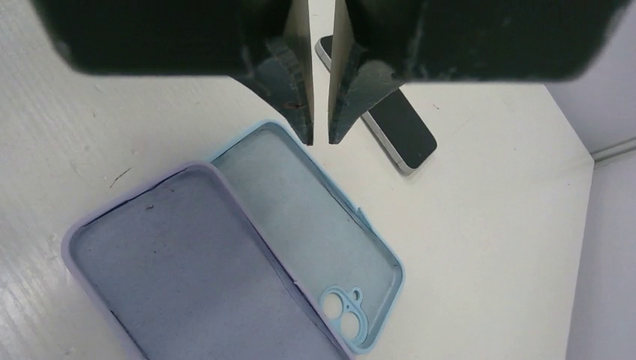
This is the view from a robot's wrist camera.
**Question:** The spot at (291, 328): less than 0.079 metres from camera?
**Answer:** no

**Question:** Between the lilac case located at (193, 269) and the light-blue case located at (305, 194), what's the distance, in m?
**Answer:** 0.085

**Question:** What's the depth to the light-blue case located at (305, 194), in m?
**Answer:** 0.217

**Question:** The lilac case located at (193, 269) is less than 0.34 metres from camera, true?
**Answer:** yes

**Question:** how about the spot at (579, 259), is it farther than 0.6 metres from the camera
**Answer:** no

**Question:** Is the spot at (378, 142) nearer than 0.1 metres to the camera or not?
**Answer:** no

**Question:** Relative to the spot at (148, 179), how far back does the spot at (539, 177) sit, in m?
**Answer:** 0.310

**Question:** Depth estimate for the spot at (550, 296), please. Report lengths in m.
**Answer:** 0.364

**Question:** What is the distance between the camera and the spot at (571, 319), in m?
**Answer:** 0.373

